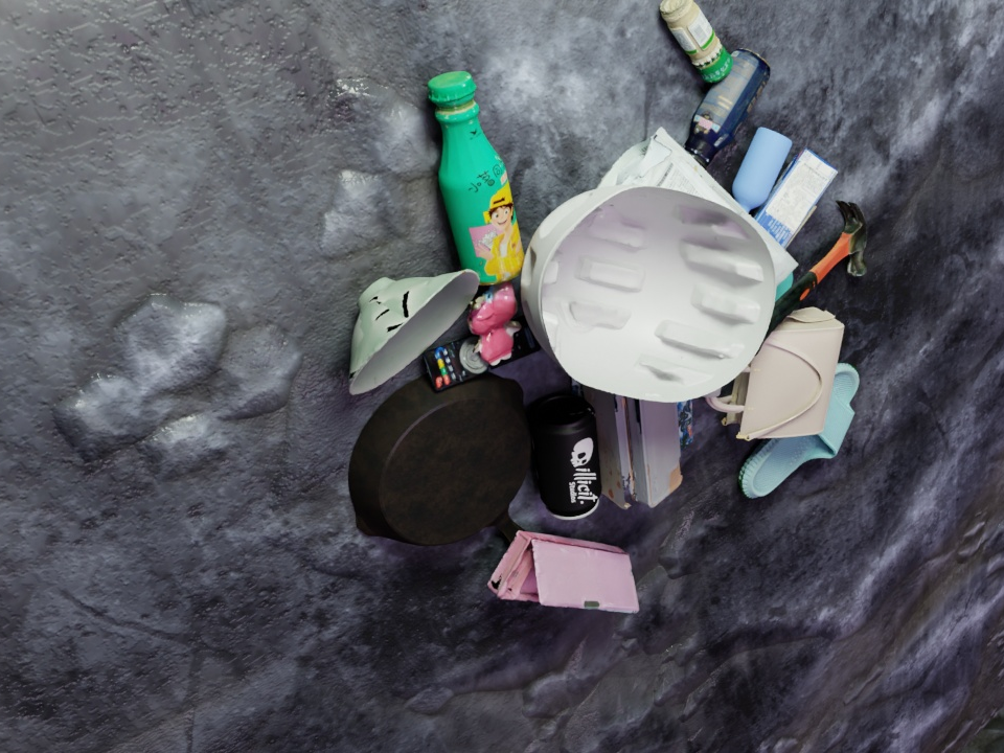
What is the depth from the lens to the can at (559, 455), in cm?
119.7
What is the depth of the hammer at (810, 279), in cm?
132.0
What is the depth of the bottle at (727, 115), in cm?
113.6
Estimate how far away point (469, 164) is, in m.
0.929
